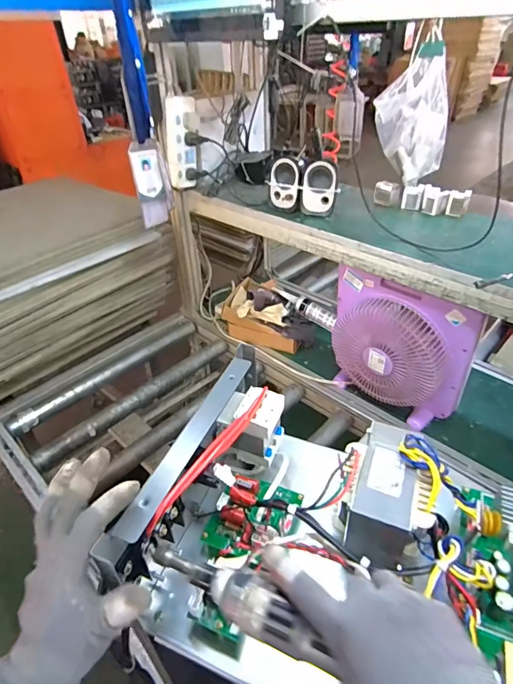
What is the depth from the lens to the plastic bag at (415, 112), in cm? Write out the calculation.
Edge pixels: (432, 22), (438, 169)
Real size across the view ≈ 34.4 cm
Size in pixels = √((438 − 432)² + (169 − 22)²) = 147 px
Focal length ≈ 420 px
Depth = focal length × real size / size in pixels = 420 × 34.4 / 147 = 98.3 cm
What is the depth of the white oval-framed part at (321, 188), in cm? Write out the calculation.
Edge pixels: (322, 160), (316, 216)
Real size across the view ≈ 13.0 cm
Size in pixels = √((322 − 316)² + (216 − 160)²) = 56 px
Depth = focal length × real size / size in pixels = 420 × 13.0 / 56 = 97.5 cm
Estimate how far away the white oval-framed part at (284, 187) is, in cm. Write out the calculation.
Edge pixels: (284, 156), (282, 210)
Real size across the view ≈ 12.5 cm
Size in pixels = √((284 − 282)² + (210 − 156)²) = 54 px
Depth = focal length × real size / size in pixels = 420 × 12.5 / 54 = 97.2 cm
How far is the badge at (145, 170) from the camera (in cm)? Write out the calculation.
Edge pixels: (141, 149), (151, 199)
Real size across the view ≈ 11.0 cm
Size in pixels = √((151 − 141)² + (199 − 149)²) = 51 px
Depth = focal length × real size / size in pixels = 420 × 11.0 / 51 = 90.6 cm
